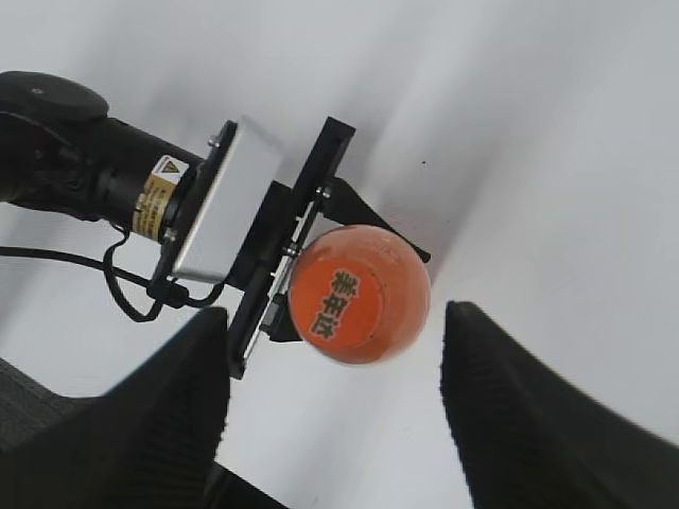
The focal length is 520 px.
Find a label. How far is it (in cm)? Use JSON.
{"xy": [168, 170], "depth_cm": 28.7}
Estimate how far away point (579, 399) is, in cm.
8.1
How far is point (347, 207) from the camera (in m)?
0.30
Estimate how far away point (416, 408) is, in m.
0.39
